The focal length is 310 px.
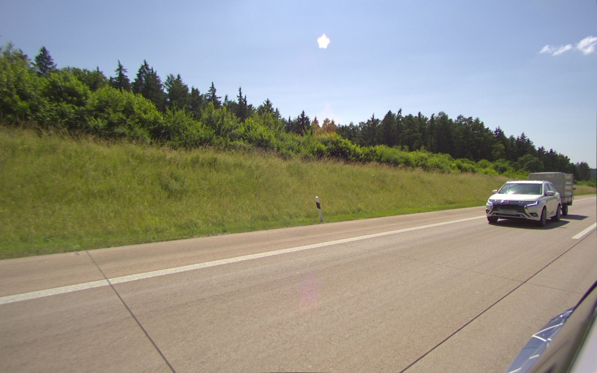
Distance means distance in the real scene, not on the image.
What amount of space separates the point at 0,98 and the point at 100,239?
12451 millimetres

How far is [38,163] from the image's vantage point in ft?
37.0

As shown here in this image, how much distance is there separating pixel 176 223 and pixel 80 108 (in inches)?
408

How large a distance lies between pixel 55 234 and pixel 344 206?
12.4 m

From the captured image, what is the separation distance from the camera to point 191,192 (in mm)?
13538

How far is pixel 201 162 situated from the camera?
1636 centimetres

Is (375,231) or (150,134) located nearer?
(375,231)

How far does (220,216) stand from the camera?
11863 millimetres

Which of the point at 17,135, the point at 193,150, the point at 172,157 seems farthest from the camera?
the point at 193,150

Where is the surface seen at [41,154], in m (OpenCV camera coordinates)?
(-9.87, -1.09, 12.03)

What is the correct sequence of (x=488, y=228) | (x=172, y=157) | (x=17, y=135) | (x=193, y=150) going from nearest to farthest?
(x=488, y=228) < (x=17, y=135) < (x=172, y=157) < (x=193, y=150)

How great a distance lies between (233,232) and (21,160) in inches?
341

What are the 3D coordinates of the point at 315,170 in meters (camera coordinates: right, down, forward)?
(1.44, -0.84, 21.34)

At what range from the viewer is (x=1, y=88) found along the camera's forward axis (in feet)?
47.5

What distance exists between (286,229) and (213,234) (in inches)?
90.8

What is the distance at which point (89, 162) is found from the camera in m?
12.5

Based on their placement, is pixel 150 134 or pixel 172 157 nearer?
pixel 172 157

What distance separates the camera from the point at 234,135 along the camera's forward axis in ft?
79.5

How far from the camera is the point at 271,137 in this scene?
24.8 meters

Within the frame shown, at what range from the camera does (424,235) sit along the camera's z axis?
349 inches

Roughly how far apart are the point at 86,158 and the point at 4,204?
3.56m

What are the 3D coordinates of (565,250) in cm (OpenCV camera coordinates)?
(612, 146, 697)
